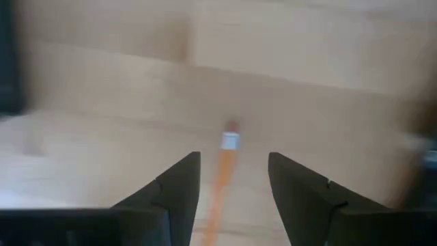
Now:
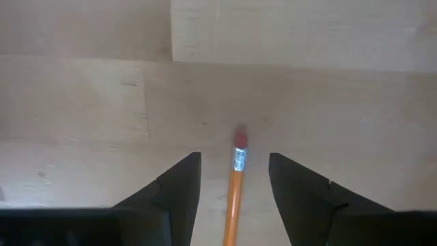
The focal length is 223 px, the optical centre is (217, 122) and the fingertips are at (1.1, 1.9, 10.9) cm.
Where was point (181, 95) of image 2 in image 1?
[190, 89]
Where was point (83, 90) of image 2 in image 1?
[116, 78]
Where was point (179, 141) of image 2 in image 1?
[183, 123]
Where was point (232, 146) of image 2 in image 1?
[225, 131]
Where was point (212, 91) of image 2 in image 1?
[214, 88]
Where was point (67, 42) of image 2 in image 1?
[111, 41]
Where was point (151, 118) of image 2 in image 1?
[164, 104]
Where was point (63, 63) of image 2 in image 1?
[105, 56]
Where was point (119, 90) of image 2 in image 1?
[143, 81]
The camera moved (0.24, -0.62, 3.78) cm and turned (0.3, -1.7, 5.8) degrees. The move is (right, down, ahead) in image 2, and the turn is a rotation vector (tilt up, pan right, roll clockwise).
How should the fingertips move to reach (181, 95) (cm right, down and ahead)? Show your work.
Match in image 1: (190, 89)
Lens distortion: small
Without the rotation = (190, 89) rotated by (-0.3, 1.7, -5.8) degrees = (194, 93)
Disparity in x = 194 − 181 = 13 px
Pixels from centre = 194 − 217 = -23 px
Depth = (focal length × move right − pixels from centre × move ahead) ÷ disparity = (223 × 0.24 − (-23) × 3.78) ÷ 13 = (53.52 − (-86.94)) ÷ 13 = 140.46 ÷ 13 = 10.8 cm
Right of the camera = (x − centre x) × depth ÷ focal length = (181 − 217) × 10.8 ÷ 223 = -1.7 cm
Down from the camera = (y − centre y) × depth ÷ focal length = (95 − 122) × 10.8 ÷ 223 = -1.3 cm
Offset = (right, down, depth) − fingertips = (-1.7, -1.3, 10.8) − (1.1, 1.9, 10.9) = (-2.8, -3.2, -0.1) cm
Would closing now pinch that exact spot? no
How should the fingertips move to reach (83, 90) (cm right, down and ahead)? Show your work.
Match in image 1: (116, 78)
Lens distortion: small
Without the rotation = (116, 78) rotated by (-0.3, 1.7, -5.8) degrees = (120, 90)
Disparity in x = 120 − 83 = 37 px
Pixels from centre = 120 − 217 = -97 px
Depth = (focal length × move right − pixels from centre × move ahead) ÷ disparity = (223 × 0.24 − (-97) × 3.78) ÷ 37 = (53.52 − (-366.66)) ÷ 37 = 420.18 ÷ 37 = 11.4 cm
Right of the camera = (x − centre x) × depth ÷ focal length = (83 − 217) × 11.4 ÷ 223 = -6.9 cm
Down from the camera = (y − centre y) × depth ÷ focal length = (90 − 122) × 11.4 ÷ 223 = -1.6 cm
Offset = (right, down, depth) − fingertips = (-6.9, -1.6, 11.4) − (1.1, 1.9, 10.9) = (-8.0, -3.5, 0.5) cm
Would closing now pinch that exact spot? no
